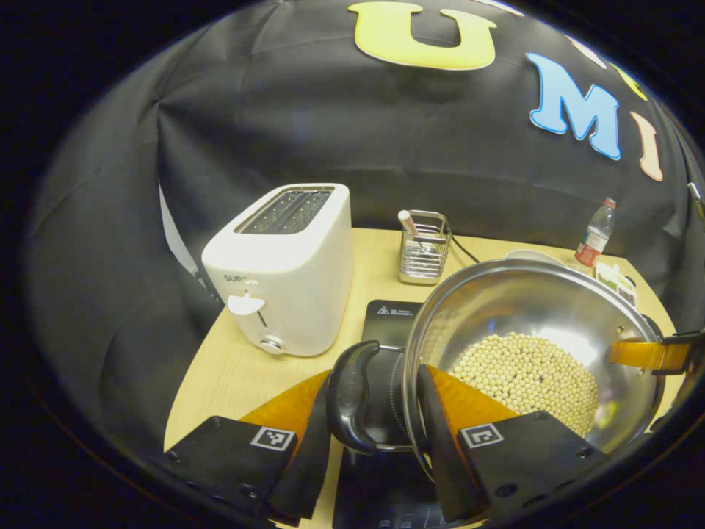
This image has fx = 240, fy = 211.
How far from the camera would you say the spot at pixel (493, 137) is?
37.5 centimeters
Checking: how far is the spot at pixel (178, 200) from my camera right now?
52.9 centimeters
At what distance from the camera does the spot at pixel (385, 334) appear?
26.5 centimeters
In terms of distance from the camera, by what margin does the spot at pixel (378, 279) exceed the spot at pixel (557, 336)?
24.7 centimeters
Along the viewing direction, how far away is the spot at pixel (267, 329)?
24.7 centimeters
